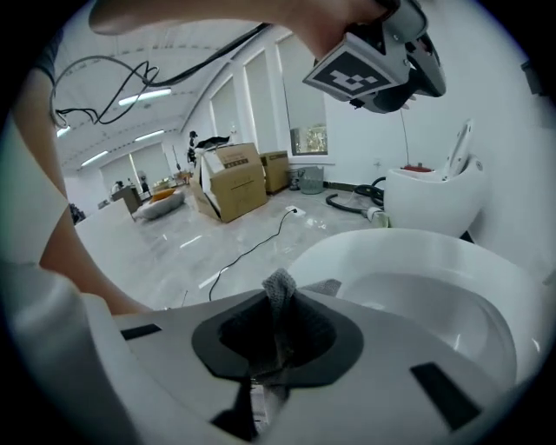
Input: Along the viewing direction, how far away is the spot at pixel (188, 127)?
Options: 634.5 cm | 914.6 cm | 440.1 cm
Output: 440.1 cm
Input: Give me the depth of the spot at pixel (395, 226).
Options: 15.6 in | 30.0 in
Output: 30.0 in
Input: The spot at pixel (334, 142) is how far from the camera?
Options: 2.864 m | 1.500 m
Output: 1.500 m
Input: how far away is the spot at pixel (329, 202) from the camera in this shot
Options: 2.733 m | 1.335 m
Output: 1.335 m
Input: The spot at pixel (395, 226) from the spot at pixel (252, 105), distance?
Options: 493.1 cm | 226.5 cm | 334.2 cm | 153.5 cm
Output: 334.2 cm
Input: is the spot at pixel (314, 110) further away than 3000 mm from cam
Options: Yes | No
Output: No
